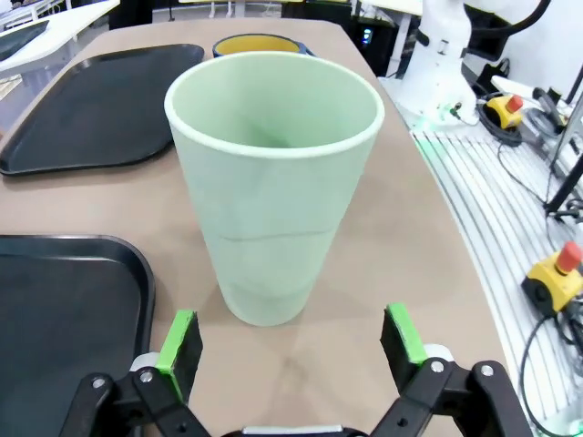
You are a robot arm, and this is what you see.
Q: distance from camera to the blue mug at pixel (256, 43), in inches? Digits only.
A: 11
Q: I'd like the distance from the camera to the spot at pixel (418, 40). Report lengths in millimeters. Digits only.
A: 613
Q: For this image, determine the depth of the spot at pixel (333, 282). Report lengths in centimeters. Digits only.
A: 25
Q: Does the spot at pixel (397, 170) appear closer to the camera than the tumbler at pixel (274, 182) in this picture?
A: no
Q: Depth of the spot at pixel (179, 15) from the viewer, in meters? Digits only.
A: 3.09
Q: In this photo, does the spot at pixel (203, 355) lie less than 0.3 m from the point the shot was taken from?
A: yes
